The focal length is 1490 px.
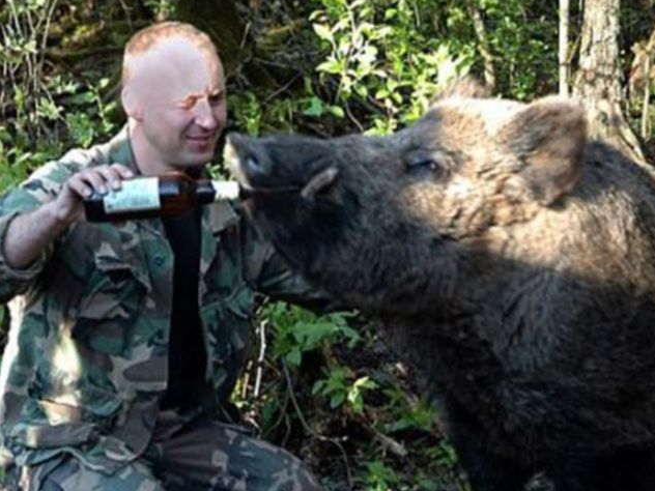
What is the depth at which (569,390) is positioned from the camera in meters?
4.55

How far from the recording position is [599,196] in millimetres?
4791

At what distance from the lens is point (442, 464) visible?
6.86m

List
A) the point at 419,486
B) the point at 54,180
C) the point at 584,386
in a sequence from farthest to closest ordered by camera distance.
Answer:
the point at 419,486, the point at 54,180, the point at 584,386

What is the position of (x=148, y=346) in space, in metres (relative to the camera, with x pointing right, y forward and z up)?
(-0.67, 5.62, -0.38)

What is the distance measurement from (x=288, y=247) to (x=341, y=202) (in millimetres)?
213

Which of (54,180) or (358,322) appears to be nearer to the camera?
(54,180)

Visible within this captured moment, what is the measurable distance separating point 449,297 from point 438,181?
380 mm

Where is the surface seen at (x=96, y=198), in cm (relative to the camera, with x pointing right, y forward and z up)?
(-73, 476, 15)

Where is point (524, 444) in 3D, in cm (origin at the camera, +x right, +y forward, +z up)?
(63, 472, -63)

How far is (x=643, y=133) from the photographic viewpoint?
1048 cm

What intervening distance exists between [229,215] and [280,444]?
5.66 ft

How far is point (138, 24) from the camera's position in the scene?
30.8 feet

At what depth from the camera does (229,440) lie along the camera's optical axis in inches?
238

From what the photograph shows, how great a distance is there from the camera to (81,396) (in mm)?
5617

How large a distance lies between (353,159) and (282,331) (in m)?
2.14

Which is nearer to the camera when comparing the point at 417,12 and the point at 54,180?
the point at 54,180

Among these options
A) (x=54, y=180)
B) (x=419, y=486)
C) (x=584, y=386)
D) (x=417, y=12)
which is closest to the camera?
(x=584, y=386)

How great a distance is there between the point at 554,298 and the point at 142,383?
5.89 ft

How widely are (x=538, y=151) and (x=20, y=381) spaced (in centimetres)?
223

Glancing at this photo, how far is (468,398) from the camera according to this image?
478cm

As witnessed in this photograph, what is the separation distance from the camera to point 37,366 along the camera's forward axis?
5.68 metres

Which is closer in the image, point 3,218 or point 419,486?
point 3,218
